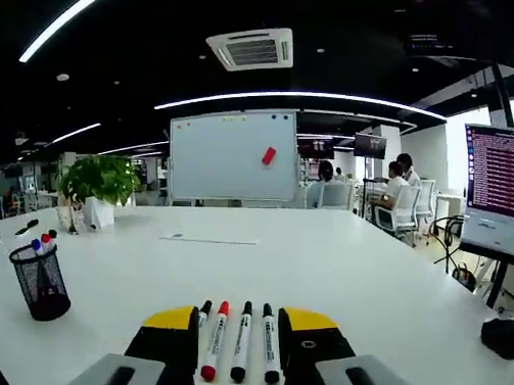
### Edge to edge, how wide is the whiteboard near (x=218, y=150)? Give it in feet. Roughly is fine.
~2ft

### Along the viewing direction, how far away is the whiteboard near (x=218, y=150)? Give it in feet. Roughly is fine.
~5ft

